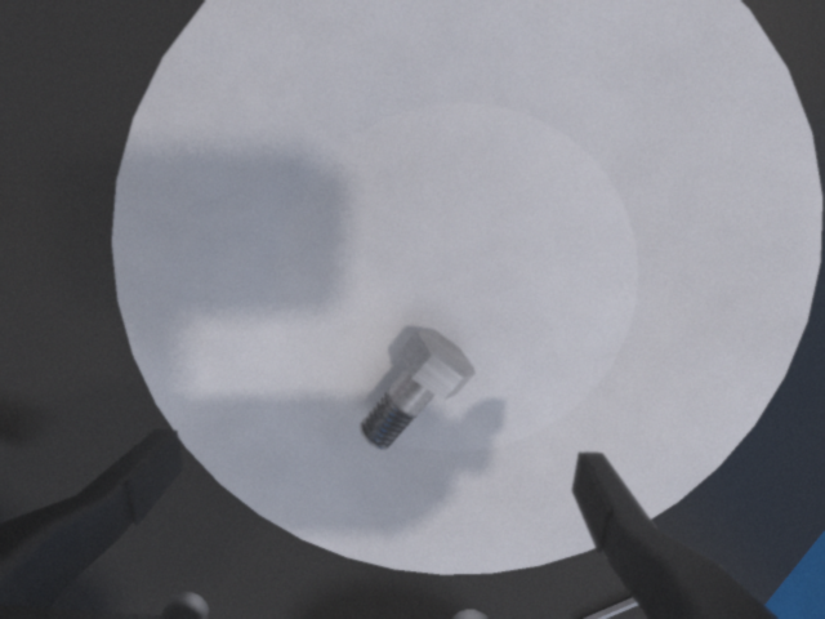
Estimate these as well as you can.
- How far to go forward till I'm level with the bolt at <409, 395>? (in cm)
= 2.6
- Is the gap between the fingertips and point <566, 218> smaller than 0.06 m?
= no
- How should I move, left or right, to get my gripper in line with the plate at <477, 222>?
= right
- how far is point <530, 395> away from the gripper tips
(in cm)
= 6.1
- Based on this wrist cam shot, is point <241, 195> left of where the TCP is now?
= yes
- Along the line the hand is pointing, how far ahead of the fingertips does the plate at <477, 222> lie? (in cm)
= 4.1
